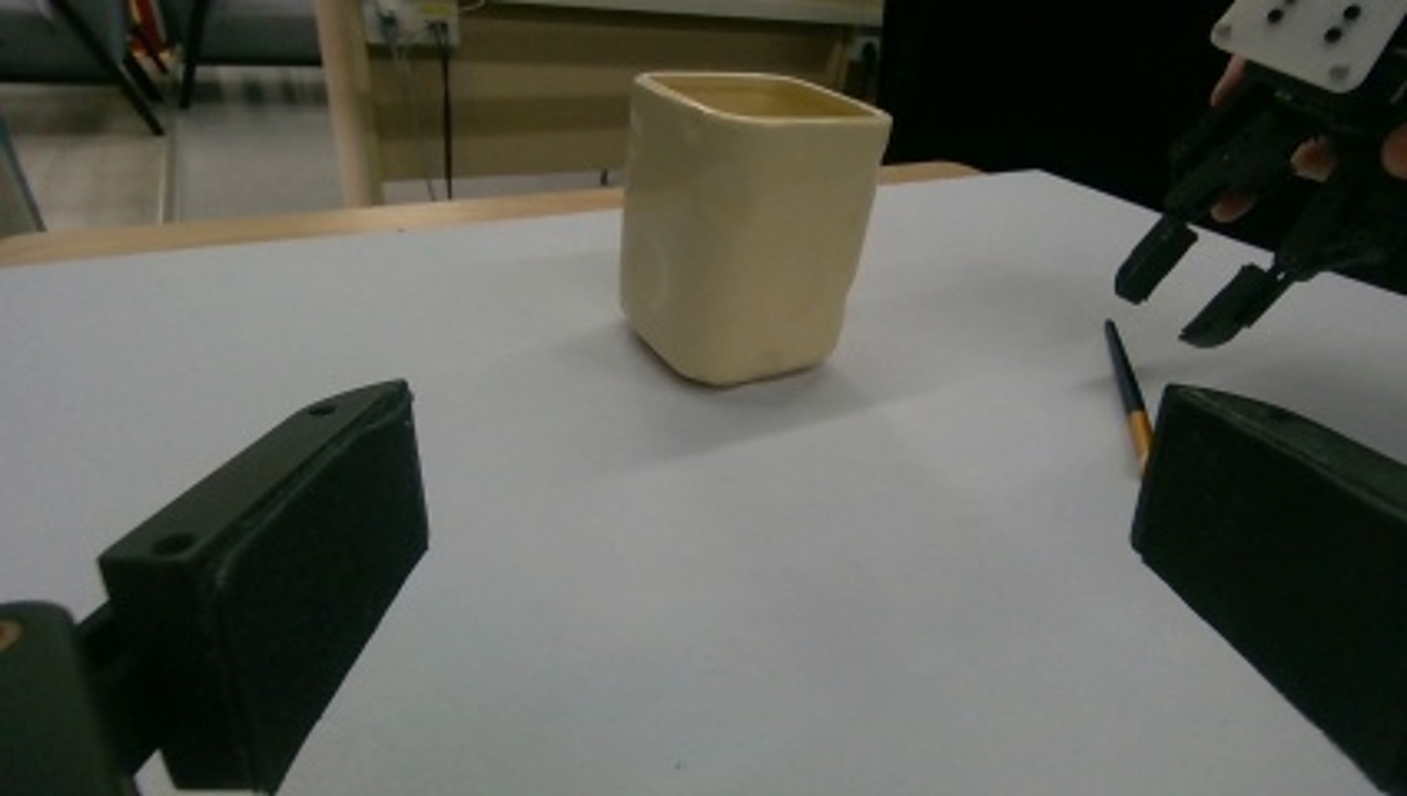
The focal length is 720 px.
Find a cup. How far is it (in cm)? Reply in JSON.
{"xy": [754, 144], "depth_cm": 24.4}
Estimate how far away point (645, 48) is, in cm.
164.2
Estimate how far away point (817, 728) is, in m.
0.182
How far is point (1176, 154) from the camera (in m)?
0.335
